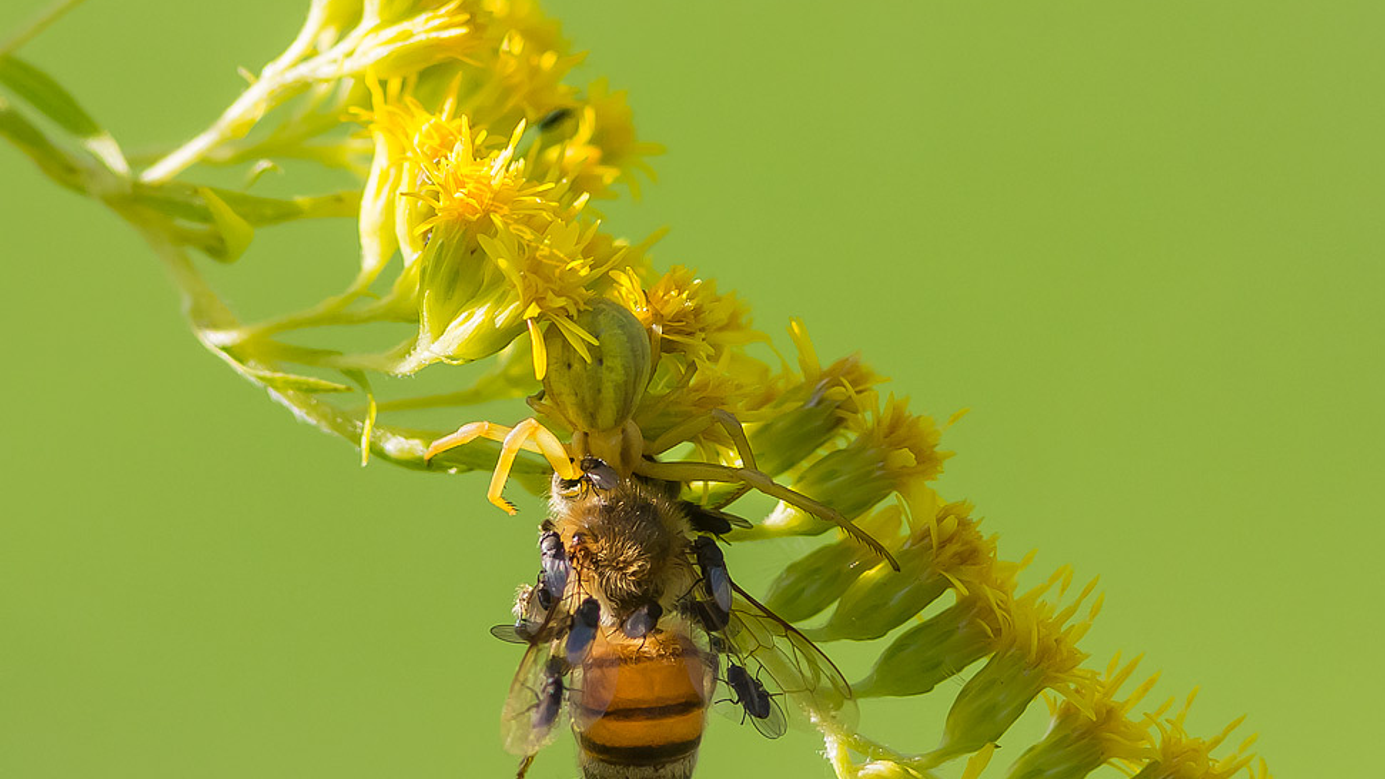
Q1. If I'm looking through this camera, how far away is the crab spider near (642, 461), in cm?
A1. roughly 7.4 cm

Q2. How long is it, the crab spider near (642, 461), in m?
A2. roughly 0.016 m

